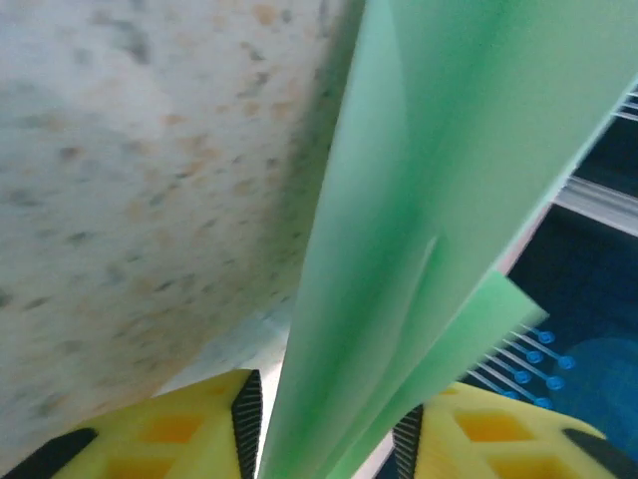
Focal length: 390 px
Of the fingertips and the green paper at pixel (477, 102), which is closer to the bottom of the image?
The fingertips are nearer the bottom of the image than the green paper at pixel (477, 102).
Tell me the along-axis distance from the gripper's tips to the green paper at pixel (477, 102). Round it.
That'd be 2 cm.
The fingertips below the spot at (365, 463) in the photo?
No.
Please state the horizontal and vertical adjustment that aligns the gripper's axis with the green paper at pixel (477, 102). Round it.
Correction is 3 cm right and 6 cm up.
